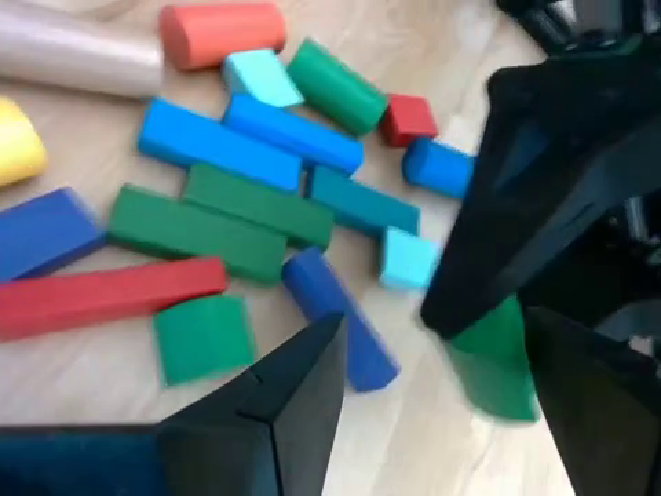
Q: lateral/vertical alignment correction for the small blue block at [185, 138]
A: 4.2 in to the left, 1.3 in up
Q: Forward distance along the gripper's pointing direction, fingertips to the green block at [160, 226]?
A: 3.3 in
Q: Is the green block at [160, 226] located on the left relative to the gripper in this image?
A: Yes
